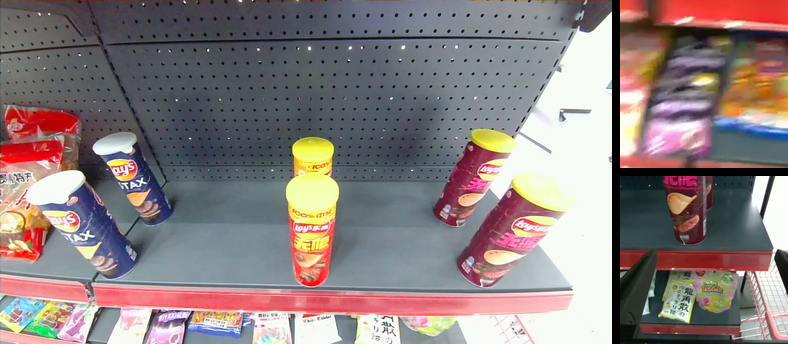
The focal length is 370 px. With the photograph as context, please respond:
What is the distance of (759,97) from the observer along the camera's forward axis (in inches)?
25.65

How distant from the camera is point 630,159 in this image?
2.197 ft

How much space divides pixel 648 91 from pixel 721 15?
413 millimetres

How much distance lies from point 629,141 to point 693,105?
0.124 m

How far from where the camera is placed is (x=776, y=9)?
29.4 cm

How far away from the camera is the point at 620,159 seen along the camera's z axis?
67.4cm

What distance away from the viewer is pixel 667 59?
0.725 metres

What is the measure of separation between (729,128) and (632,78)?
0.203 metres

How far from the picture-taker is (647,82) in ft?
2.296

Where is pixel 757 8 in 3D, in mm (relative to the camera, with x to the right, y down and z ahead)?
(43, -61, 296)

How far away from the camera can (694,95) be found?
0.685 metres

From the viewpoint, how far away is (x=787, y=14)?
0.295 meters

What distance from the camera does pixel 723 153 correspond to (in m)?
0.645

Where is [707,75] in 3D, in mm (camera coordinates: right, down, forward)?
(7, -17, 691)

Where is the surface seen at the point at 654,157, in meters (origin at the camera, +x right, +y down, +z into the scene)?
(-0.083, 0.122, 0.656)

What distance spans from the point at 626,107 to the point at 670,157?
123mm
